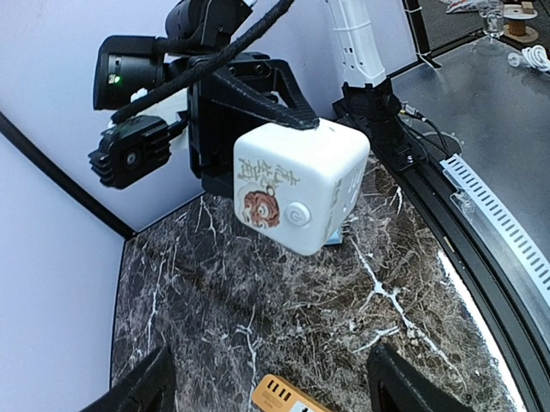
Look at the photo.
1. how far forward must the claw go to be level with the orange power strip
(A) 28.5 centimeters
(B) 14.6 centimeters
B
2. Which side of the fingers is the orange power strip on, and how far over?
Right 0.8 centimeters
